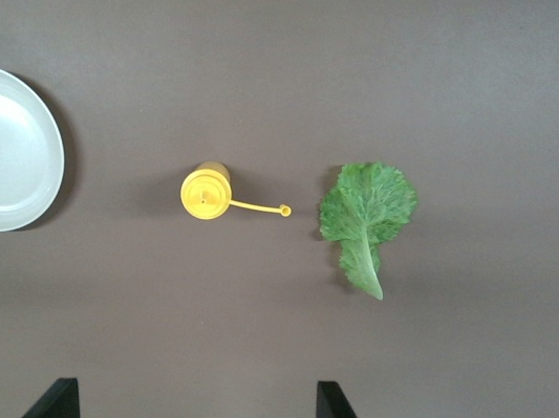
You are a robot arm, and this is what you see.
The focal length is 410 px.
So in this shot, is the bottle at x=206, y=190 right or left of the leaf at x=368, y=211?
left

what vertical direction in the picture gets the gripper closer to the bottle at x=206, y=190, down or up?
up

